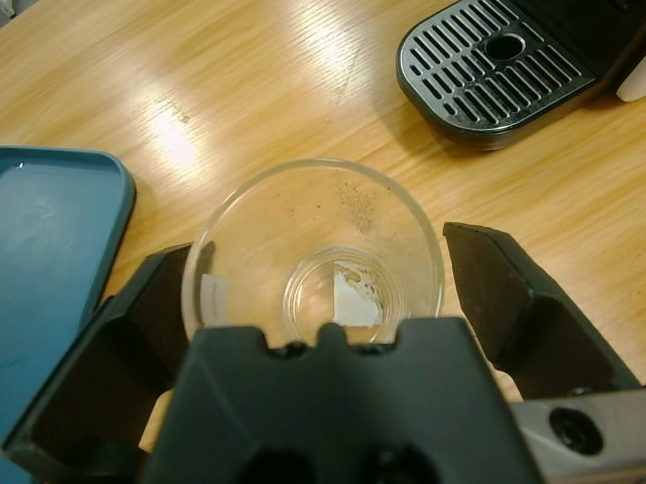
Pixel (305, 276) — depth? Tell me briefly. About 16.6 cm.
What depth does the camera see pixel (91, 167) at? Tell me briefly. The depth is 21.3 cm.
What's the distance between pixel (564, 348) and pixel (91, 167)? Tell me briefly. roughly 28.1 cm
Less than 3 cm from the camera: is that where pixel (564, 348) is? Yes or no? no
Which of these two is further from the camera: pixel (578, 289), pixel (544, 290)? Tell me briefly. Pixel (578, 289), by depth.
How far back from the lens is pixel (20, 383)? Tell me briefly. It's roughly 18.0 cm from the lens.
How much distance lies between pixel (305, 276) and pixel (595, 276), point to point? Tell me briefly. Somewhere around 14.3 cm.
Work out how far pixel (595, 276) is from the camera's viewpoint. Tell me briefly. 14.3 cm or so.
